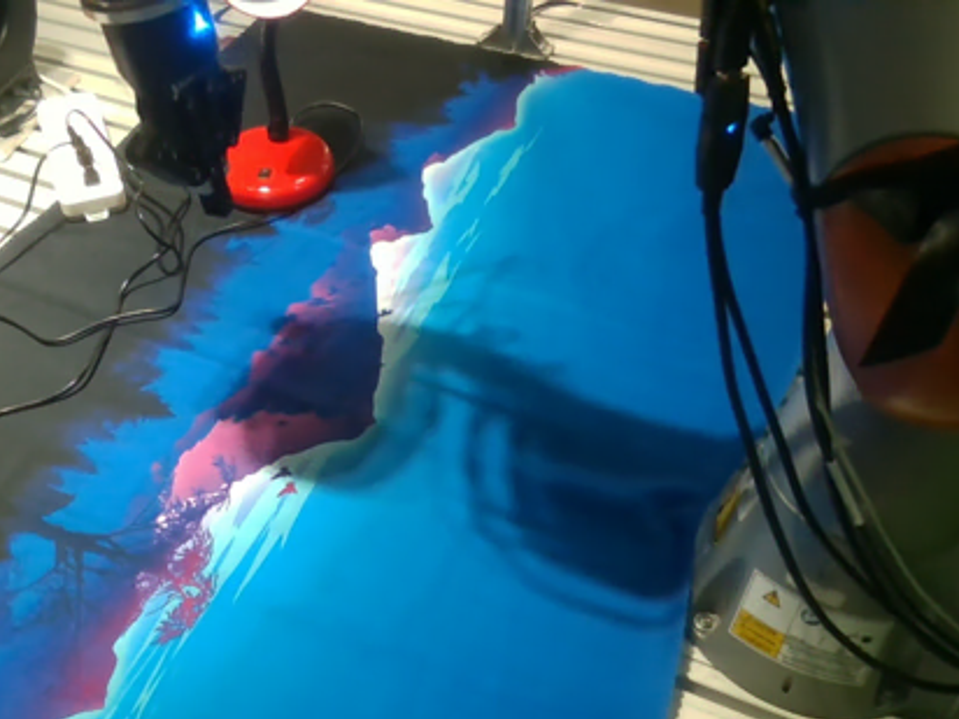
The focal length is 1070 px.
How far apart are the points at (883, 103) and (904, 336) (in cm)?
10.6
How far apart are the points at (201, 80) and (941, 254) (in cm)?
50.4
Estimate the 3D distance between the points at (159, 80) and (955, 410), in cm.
52.3
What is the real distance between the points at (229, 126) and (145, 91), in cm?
9.3
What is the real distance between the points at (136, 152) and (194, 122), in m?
0.050
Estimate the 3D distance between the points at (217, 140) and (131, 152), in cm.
7.8
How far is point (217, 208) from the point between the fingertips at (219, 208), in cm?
1.6
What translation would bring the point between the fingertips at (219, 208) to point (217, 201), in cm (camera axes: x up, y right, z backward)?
0.1, 0.1, 2.1
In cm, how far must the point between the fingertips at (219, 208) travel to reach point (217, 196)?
2.5
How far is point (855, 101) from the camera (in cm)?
48.3
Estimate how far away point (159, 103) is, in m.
0.740
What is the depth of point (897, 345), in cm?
50.2
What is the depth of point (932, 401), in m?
0.504
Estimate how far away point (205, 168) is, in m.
0.796
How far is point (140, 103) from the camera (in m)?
0.747
